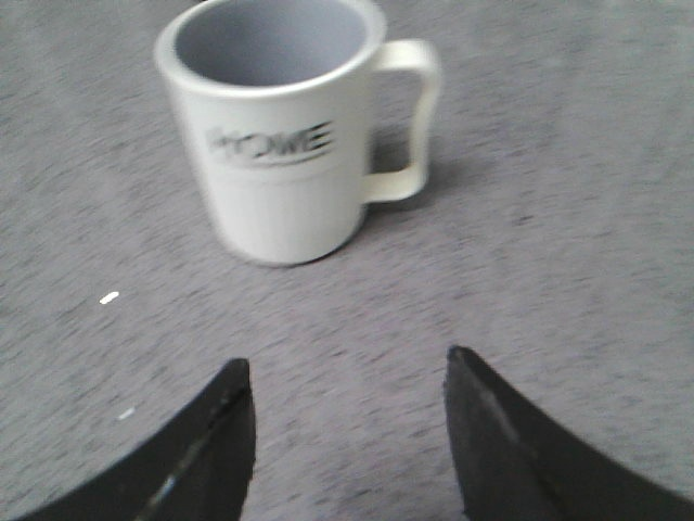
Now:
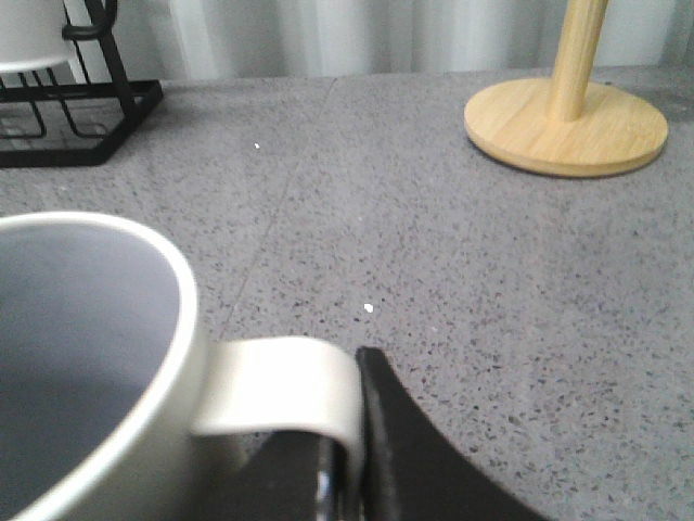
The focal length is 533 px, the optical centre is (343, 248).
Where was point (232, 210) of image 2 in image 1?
out of view
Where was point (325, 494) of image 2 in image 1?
on the gripper
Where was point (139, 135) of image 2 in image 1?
out of view
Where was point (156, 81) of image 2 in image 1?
out of view
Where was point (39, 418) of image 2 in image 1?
out of view
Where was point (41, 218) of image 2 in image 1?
out of view
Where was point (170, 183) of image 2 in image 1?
out of view
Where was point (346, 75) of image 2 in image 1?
out of view
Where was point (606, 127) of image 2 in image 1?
out of view
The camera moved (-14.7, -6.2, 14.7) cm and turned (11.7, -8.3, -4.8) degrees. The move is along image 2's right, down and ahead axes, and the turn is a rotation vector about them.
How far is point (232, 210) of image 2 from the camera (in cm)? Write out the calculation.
Same point in image 1: out of view, so can't triangulate
Estimated depth ≈ 31.5 cm
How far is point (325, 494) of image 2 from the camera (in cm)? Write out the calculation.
Same point in image 1: it moves with the camera, so can't triangulate
Estimated depth ≈ 6.5 cm
